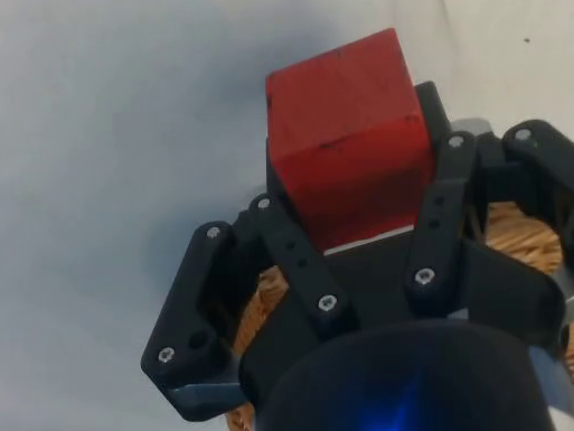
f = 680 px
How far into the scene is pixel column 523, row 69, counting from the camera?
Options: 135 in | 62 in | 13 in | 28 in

13 in

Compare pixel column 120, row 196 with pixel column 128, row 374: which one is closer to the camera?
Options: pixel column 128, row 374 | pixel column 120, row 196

pixel column 120, row 196

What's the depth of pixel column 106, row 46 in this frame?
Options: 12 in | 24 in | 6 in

12 in

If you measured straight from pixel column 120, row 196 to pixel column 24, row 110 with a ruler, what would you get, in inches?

3 in

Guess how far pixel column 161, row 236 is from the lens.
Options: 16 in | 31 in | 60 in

16 in

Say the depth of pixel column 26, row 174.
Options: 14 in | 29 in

14 in

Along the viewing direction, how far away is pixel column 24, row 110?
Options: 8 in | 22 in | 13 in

13 in

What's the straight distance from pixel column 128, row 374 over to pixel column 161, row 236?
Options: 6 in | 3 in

6 in

